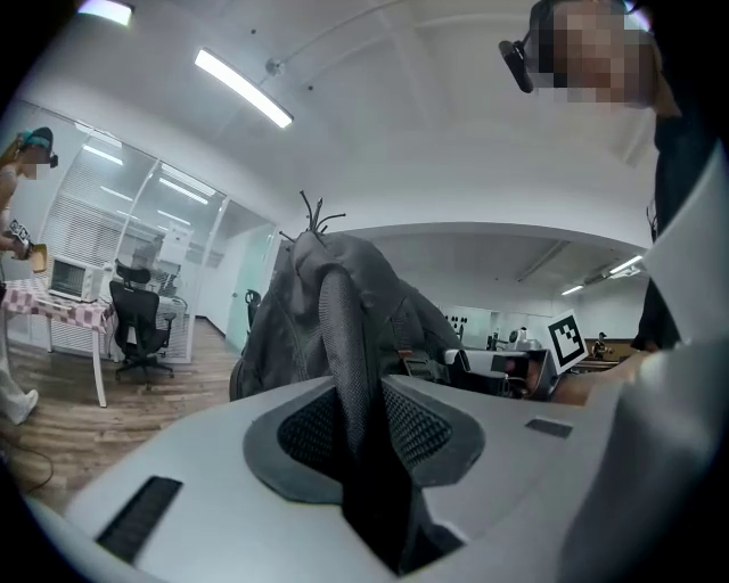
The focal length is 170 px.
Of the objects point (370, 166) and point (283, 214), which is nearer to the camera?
point (370, 166)

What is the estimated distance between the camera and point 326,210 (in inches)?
90.01

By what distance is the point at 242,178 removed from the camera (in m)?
1.900

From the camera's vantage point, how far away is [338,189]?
227.3 cm

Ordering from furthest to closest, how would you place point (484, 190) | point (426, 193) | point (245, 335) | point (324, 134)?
point (245, 335) > point (324, 134) > point (426, 193) > point (484, 190)

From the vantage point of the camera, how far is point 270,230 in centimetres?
247.3

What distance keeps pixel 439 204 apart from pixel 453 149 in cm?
85.9

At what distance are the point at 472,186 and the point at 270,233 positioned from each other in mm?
2757

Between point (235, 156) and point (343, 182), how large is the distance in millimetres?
1643

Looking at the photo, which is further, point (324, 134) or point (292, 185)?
point (292, 185)

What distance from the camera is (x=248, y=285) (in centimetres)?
245.1

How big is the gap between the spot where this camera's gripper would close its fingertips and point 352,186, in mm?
2533

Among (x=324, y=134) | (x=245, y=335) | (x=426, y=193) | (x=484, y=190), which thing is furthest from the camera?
(x=245, y=335)

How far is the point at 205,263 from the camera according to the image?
170.7 centimetres

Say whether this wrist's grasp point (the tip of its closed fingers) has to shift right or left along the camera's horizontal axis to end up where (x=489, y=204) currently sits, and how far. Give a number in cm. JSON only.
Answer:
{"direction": "right", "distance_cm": 113.4}

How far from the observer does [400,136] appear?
1.871 m

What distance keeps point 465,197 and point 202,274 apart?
3065 mm

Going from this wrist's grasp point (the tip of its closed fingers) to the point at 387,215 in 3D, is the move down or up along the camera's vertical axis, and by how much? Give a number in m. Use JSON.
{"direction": "up", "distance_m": 0.863}

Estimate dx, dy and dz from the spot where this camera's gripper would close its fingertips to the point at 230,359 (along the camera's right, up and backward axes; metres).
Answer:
(-2.091, -1.027, -2.121)

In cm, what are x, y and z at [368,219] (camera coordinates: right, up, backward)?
(6.8, 81.7, -186.5)

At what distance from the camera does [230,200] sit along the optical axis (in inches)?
72.63

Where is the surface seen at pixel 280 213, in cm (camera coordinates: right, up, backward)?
(-133.5, 127.3, -252.6)

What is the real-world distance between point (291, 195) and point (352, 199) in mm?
1313

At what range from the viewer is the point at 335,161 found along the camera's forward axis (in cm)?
233.7

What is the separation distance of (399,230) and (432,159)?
0.994 m

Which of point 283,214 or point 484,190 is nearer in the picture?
point 484,190

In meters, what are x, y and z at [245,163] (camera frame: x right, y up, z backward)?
(-1.699, 1.861, -1.872)
